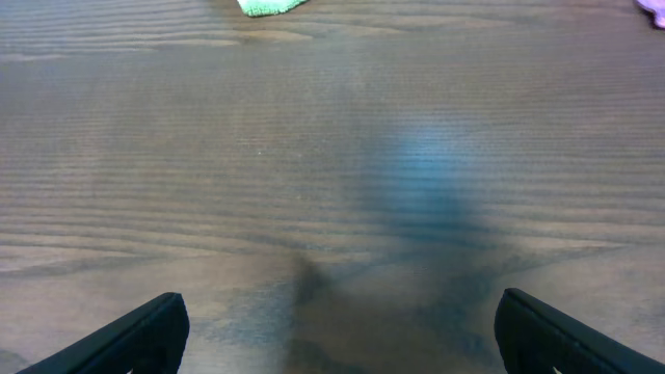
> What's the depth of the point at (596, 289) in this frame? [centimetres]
About 16.5 centimetres.
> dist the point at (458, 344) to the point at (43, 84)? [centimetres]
About 36.4 centimetres.
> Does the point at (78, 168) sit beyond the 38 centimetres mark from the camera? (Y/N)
N.
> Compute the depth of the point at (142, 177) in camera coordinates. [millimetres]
About 224 millimetres.
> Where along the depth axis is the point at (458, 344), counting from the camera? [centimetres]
About 16.0 centimetres.
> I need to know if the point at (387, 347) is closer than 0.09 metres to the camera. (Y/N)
N.
